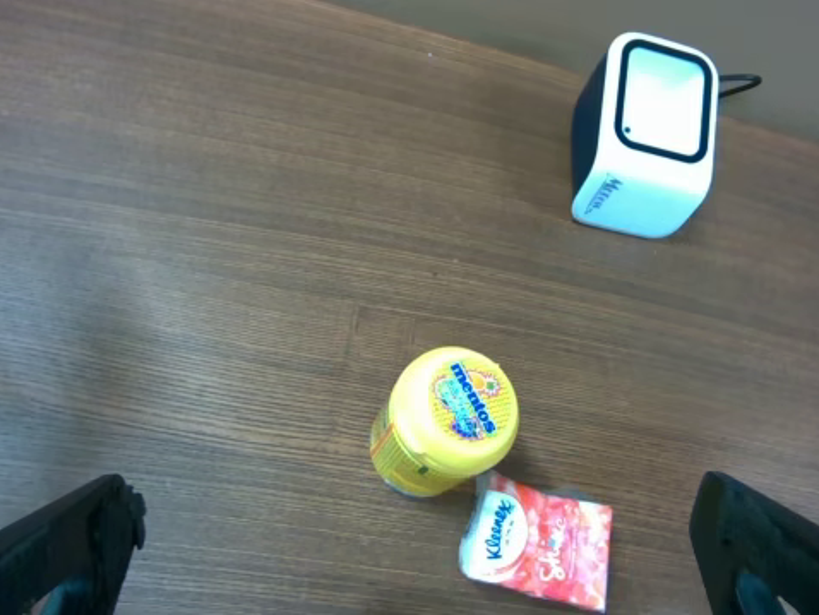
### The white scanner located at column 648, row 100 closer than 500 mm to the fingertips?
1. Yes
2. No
1. Yes

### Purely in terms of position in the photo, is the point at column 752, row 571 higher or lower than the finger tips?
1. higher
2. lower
2. lower

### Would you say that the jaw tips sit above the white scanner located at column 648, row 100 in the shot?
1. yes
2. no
2. no

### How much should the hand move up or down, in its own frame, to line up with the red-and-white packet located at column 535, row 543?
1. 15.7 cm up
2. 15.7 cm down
2. 15.7 cm down

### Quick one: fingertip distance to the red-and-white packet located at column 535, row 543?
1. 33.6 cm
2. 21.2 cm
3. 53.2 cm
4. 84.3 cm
2. 21.2 cm

